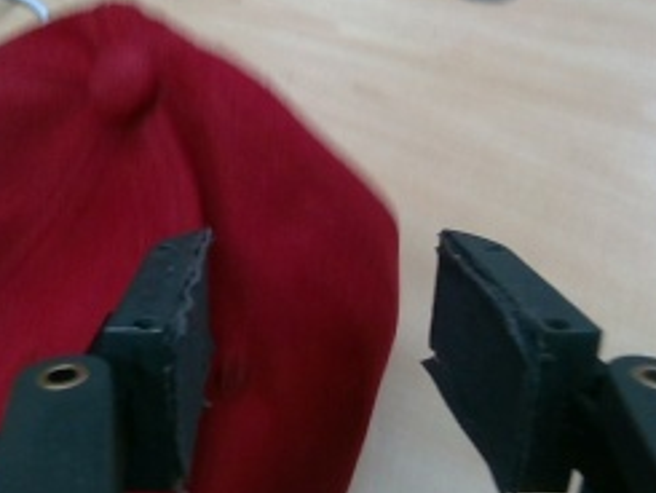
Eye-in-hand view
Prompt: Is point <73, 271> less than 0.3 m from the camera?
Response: yep

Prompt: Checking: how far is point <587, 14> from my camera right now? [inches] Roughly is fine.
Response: The depth is 15 in.

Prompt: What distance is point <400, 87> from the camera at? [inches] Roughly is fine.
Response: About 13 in.

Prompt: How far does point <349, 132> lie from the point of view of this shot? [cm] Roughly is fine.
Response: Its depth is about 30 cm.

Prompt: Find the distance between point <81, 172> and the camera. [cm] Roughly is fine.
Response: About 16 cm from the camera.

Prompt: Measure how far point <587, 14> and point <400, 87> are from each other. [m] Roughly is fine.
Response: approx 0.15 m

